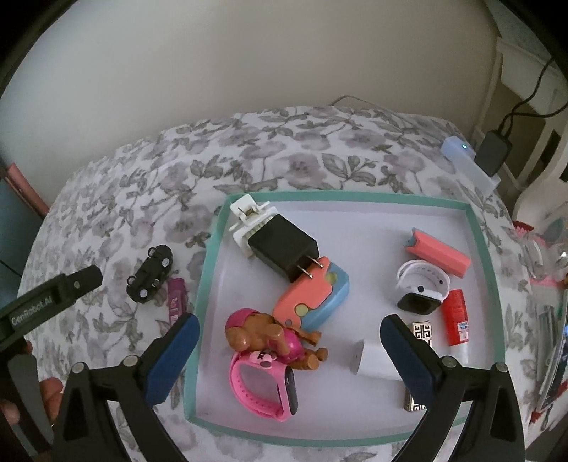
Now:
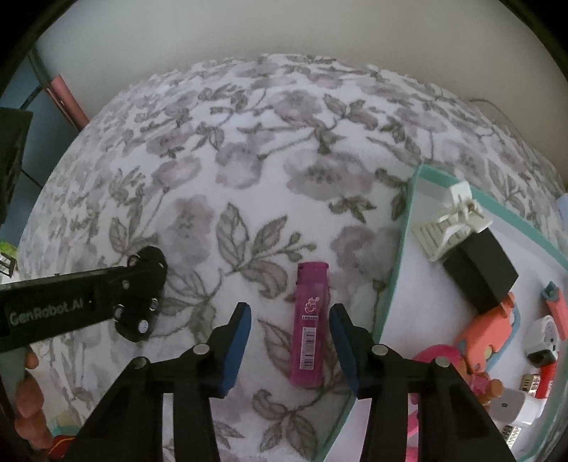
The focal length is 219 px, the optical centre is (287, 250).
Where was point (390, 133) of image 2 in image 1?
[232, 174]
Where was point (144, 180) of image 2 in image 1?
[94, 255]
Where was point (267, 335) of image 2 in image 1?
[161, 328]
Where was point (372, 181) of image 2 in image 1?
[211, 218]
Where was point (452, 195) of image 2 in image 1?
[232, 210]
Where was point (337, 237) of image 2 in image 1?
[190, 261]
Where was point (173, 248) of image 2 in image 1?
[114, 292]
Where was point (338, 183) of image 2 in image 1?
[191, 227]
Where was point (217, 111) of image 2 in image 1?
[130, 195]
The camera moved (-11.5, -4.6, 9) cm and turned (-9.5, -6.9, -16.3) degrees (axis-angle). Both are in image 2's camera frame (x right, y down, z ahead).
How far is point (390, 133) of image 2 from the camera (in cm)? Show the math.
In image 1: (232, 174)
Lens distortion: too large to triangulate
Depth ~ 18.8 cm
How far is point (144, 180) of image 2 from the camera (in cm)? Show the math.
In image 1: (94, 255)
Lens distortion: too large to triangulate
Depth ~ 20.8 cm
